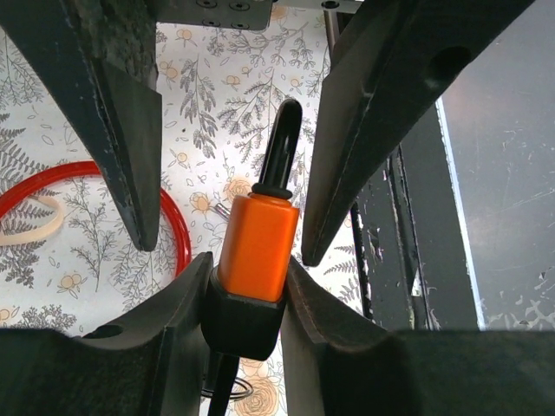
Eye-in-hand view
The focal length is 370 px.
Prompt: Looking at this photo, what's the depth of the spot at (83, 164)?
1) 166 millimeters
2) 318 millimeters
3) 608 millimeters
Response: 2

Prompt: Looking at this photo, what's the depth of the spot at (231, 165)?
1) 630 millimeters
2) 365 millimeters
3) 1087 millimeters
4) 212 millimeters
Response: 2

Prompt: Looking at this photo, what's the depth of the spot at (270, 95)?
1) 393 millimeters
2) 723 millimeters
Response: 1

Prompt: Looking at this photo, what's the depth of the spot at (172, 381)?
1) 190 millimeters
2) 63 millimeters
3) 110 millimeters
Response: 2

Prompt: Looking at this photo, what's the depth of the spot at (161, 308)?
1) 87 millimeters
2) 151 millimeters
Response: 1

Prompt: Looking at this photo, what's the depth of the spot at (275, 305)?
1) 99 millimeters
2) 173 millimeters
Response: 1

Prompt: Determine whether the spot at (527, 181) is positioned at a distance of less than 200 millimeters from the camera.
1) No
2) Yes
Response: 1

